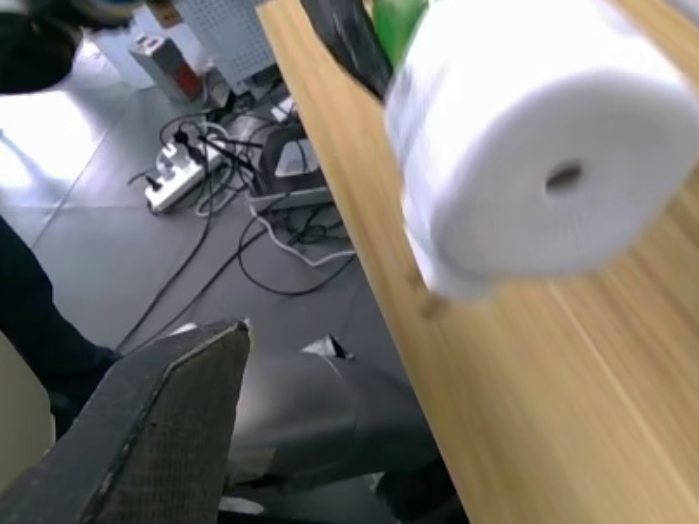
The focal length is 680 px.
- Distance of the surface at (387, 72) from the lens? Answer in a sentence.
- The estimated depth of the surface at (387, 72) from the camera is 17 cm.
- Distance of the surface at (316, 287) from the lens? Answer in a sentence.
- The estimated depth of the surface at (316, 287) from the camera is 129 cm.
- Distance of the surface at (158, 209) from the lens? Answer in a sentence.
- The estimated depth of the surface at (158, 209) from the camera is 157 cm.
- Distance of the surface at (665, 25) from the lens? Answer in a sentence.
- The estimated depth of the surface at (665, 25) from the camera is 47 cm.
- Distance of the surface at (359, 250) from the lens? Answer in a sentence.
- The estimated depth of the surface at (359, 250) from the camera is 46 cm.
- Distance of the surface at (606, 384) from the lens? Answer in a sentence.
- The estimated depth of the surface at (606, 384) from the camera is 34 cm.
